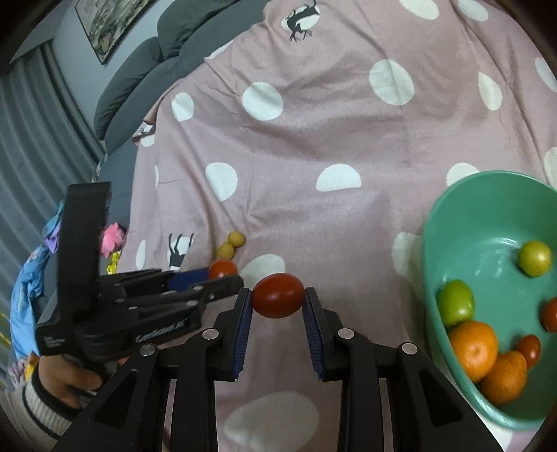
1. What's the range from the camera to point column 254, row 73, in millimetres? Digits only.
269
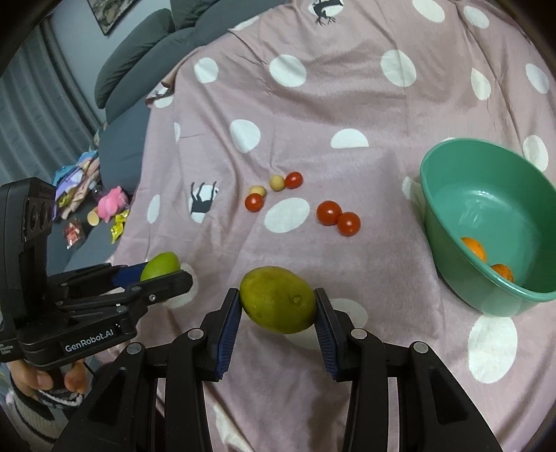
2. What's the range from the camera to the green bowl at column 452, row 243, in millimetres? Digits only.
113
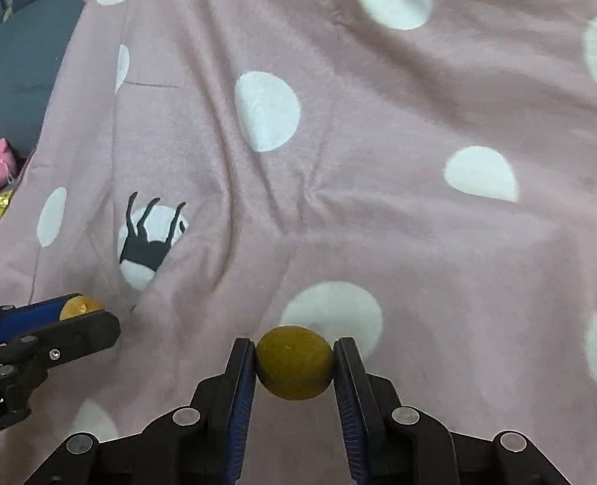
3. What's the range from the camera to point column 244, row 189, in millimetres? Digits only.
300
